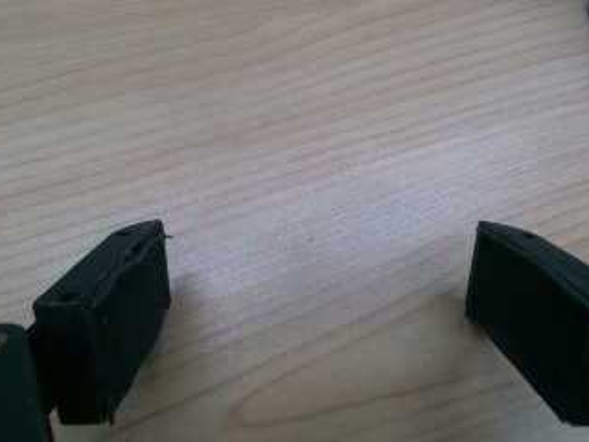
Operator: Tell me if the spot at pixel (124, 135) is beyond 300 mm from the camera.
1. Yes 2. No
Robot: 2
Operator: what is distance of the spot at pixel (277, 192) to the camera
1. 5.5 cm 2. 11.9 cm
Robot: 2
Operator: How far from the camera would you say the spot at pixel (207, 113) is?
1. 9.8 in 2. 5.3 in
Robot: 2
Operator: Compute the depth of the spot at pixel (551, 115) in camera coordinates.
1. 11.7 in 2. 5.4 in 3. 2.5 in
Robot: 2
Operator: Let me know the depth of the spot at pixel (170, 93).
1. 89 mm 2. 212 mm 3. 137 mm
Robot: 3
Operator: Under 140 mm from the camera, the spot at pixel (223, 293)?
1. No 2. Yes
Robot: 2
